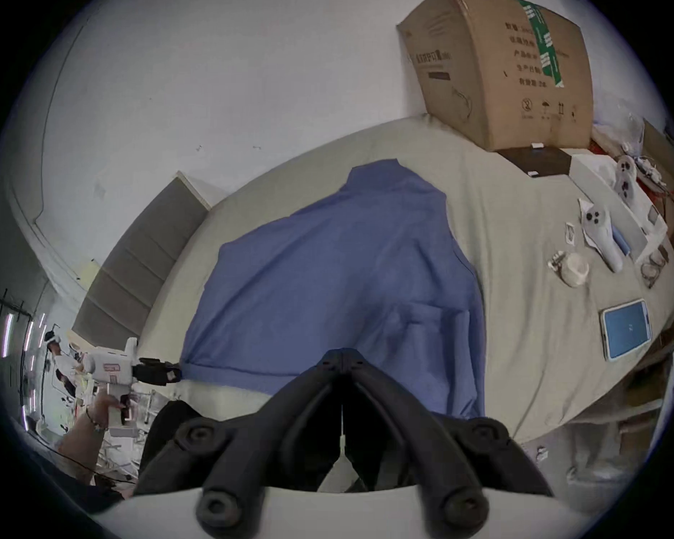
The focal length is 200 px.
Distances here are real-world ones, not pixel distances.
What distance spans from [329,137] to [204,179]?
876 millimetres

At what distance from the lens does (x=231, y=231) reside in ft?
2.337

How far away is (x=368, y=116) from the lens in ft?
2.734

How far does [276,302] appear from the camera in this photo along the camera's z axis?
0.374m

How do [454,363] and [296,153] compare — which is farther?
[296,153]

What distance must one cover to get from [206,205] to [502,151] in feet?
5.365

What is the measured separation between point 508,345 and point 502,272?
0.348ft

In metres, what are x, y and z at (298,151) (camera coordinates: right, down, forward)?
(-0.214, -0.655, 0.998)

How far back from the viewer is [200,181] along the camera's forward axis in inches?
43.77

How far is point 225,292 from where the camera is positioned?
1.512ft

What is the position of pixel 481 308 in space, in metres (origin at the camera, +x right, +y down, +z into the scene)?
(0.182, 0.050, 0.214)

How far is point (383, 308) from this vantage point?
0.273 m

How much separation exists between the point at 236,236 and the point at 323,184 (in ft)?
1.152

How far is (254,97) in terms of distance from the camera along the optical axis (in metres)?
0.738

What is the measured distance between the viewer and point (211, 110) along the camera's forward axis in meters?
0.751

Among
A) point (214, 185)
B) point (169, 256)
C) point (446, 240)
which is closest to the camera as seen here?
point (446, 240)

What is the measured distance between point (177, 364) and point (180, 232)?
0.953 meters

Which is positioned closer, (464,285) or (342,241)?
(464,285)

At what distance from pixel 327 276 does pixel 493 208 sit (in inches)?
13.19

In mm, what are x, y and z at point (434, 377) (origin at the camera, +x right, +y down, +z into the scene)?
(109, 122, 192)

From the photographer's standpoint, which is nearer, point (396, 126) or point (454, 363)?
point (454, 363)

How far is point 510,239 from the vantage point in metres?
0.246

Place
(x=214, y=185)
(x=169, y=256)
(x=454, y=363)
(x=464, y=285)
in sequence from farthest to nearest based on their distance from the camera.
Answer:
(x=214, y=185) → (x=169, y=256) → (x=464, y=285) → (x=454, y=363)
